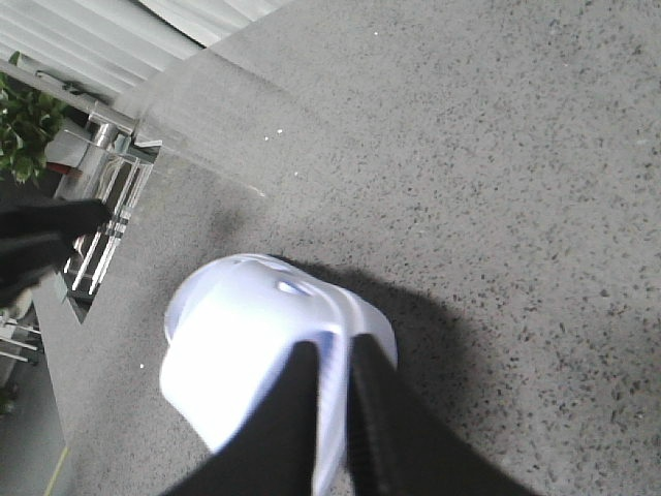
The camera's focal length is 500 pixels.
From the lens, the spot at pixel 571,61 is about 0.264 m away.
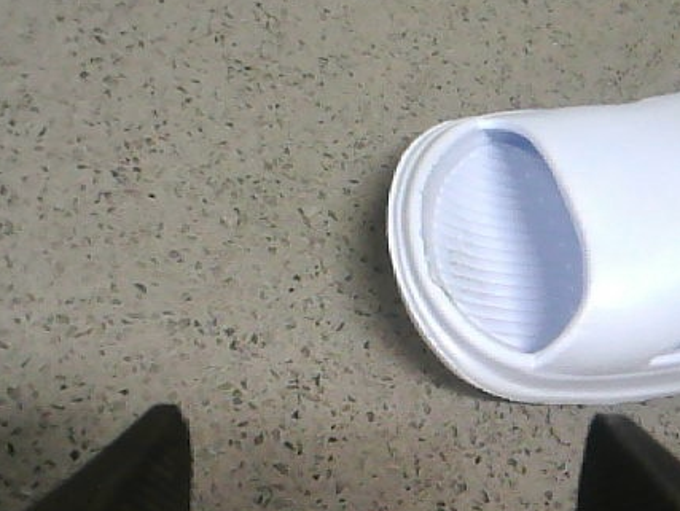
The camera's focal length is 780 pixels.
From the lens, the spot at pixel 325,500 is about 0.203 m away.
